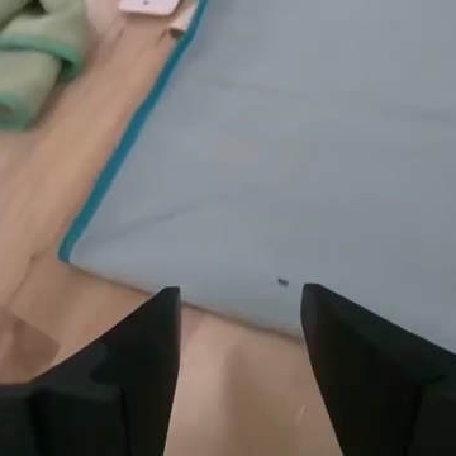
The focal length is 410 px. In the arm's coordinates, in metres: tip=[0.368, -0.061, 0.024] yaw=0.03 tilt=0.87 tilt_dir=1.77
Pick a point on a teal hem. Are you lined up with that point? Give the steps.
Teal hem: at (86, 214)
Going straight down, the gripper lands at: (250, 336)
Offset right in the image ≈ -0.067 m
Offset up in the image ≈ 0.055 m
Image right, in the arm's axes = (cos(yaw), sin(yaw)) = (cos(0.03), sin(0.03)) = (1.000, 0.030)
Image up, in the arm's axes = (-sin(yaw), cos(yaw)) = (-0.030, 1.000)
Move = offset right × image right + offset up × image up = -0.067 × (1.000, 0.030) + 0.055 × (-0.030, 1.000) = (-0.069, 0.053) m
Target = tip + move = (0.368, -0.061) + (-0.069, 0.053) = (0.299, -0.008) m
Length of the move = √((-0.069)² + 0.053²) = 0.087 m
Lined up (within 0.02 m)? 0.087 ≥ 0.02, so no
